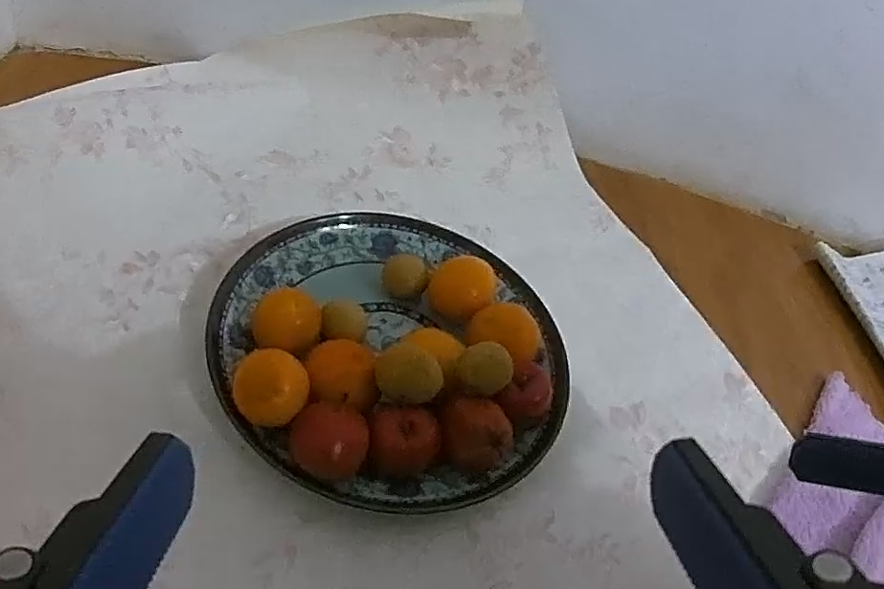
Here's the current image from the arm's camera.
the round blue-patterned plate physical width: 17.7cm
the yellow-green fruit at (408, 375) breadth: 2.7cm
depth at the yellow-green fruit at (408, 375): 23.7cm
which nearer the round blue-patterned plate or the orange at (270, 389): the orange
